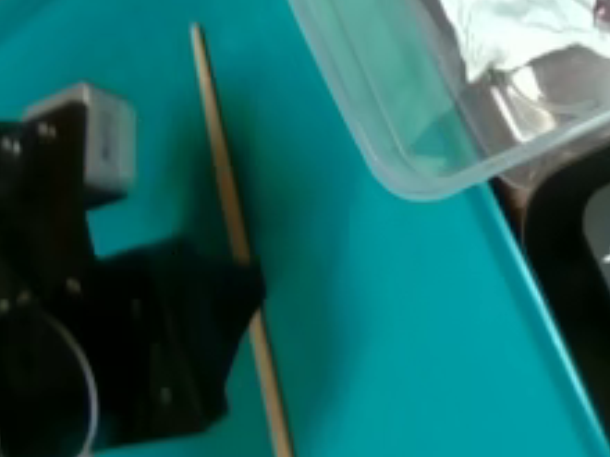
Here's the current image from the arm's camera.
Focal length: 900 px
distance camera to the spot at 223,222 = 43.5cm.
distance camera to the spot at 395,31 = 33.9cm.
distance camera to the spot at 134,416 = 32.9cm.
distance camera to the spot at 311,325 = 41.2cm.
distance camera to the spot at 600,217 = 33.5cm.
distance camera to the spot at 323,380 = 41.1cm.
the spot at 278,306 distance from lens = 42.1cm.
